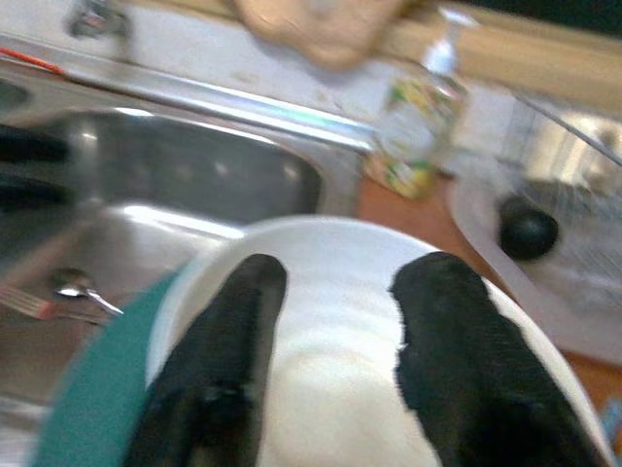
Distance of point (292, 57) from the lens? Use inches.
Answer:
20.0 in
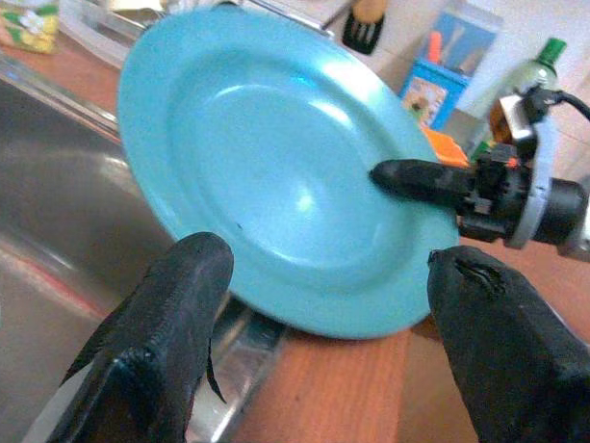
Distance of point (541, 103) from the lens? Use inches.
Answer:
10.5 in
